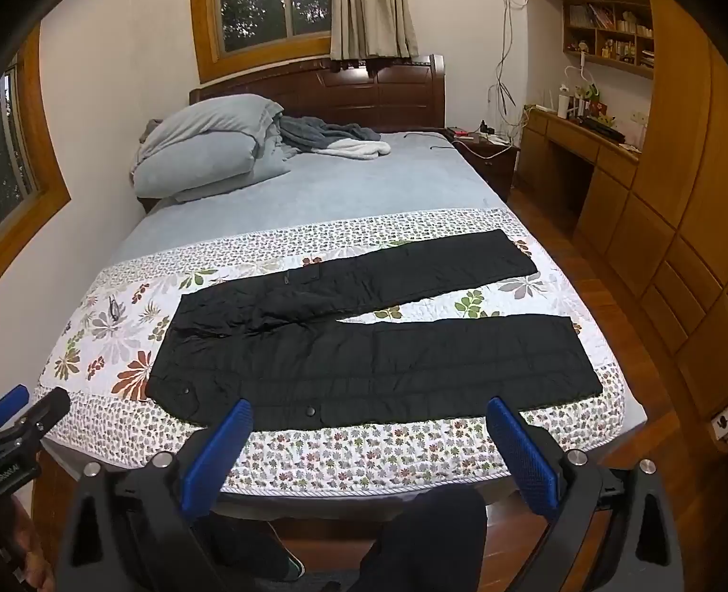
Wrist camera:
Query: What is the direct line distance between pixel <491, 261> and pixel <284, 266>?
A: 58 centimetres
B: 86 centimetres
C: 39 centimetres
D: 129 centimetres
Result: A
Query: From the camera, how far is pixel <548, 121>?
A: 280 centimetres
B: 160 centimetres
C: 490 centimetres
Result: B
Query: delta depth pixel <174, 131> vs pixel <284, 266>?
A: 53 centimetres
B: 26 centimetres
Result: B
Query: I need the actual distance from pixel <501, 186> to pixel <548, 121>, not the on-screen one.
A: 70 centimetres
B: 50 centimetres
Result: A
Query: How far away from the viewer does pixel <388, 221> sit?
A: 20 centimetres
B: 44 centimetres
C: 93 centimetres
D: 10 centimetres
Result: C
